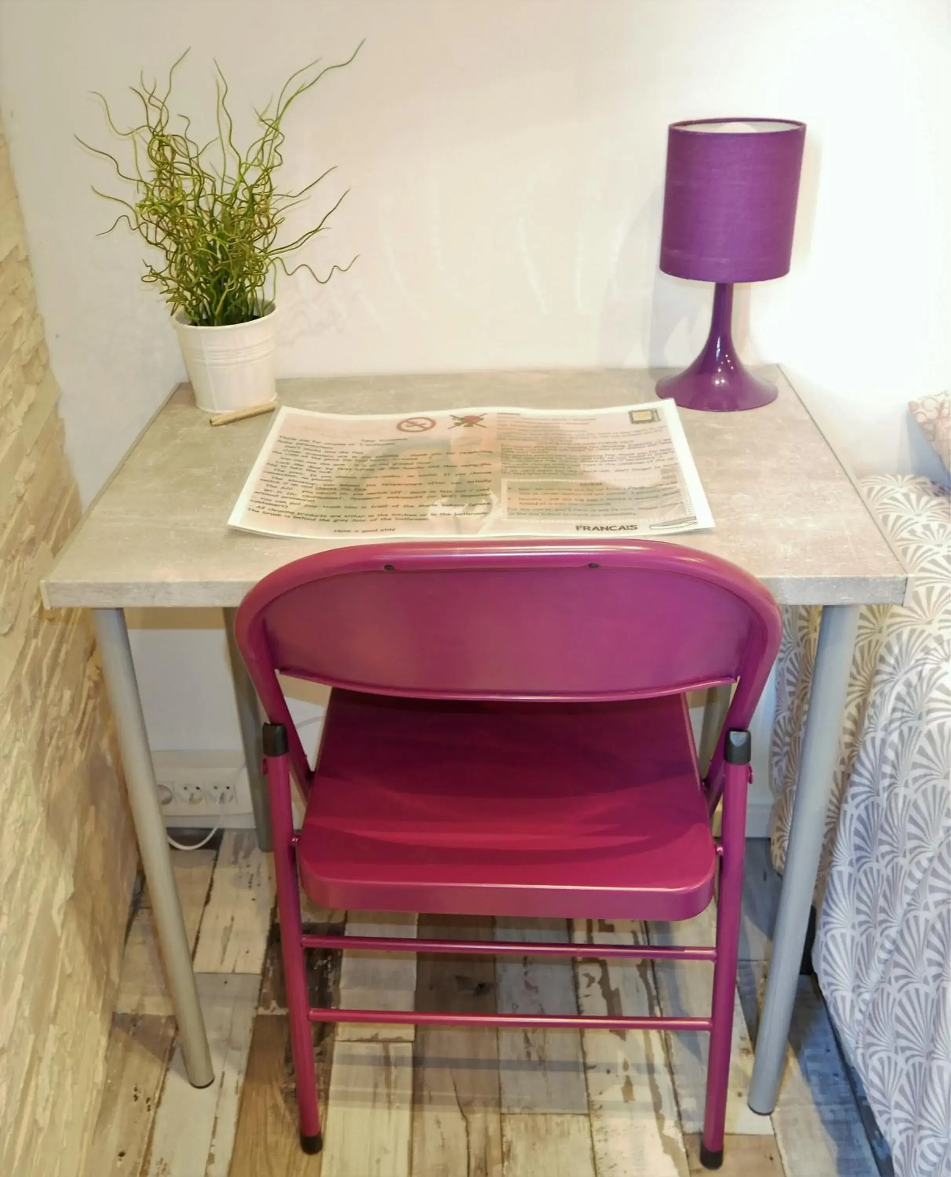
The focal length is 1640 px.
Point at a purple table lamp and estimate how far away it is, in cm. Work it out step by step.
Position in the image: (727, 237)
Edges: (711, 409), (739, 119)
Size in pixels = √((739 − 711)² + (409 − 119)²) = 291 px
Real size ≈ 28.2 cm
Depth = focal length × real size / size in pixels = 1640 × 28.2 / 291 = 158.9 cm
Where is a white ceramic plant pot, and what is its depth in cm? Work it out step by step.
Position in the image: (230, 361)
Edges: (175, 332), (276, 385)
Size in pixels = √((276 − 175)² + (385 − 332)²) = 114 px
Real size ≈ 11.7 cm
Depth = focal length × real size / size in pixels = 1640 × 11.7 / 114 = 168.3 cm
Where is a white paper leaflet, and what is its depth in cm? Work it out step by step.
Position in the image: (476, 474)
Edges: (246, 481), (695, 471)
Size in pixels = √((695 − 246)² + (481 − 471)²) = 449 px
Real size ≈ 42.5 cm
Depth = focal length × real size / size in pixels = 1640 × 42.5 / 449 = 155.2 cm
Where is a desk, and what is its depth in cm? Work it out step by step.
Position in the image: (219, 564)
Edges: (42, 587), (902, 599)
Size in pixels = √((902 − 42)² + (599 − 587)²) = 860 px
Real size ≈ 80.7 cm
Depth = focal length × real size / size in pixels = 1640 × 80.7 / 860 = 153.9 cm
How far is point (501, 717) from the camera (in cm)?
162.3
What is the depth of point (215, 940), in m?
1.964
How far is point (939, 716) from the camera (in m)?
1.491
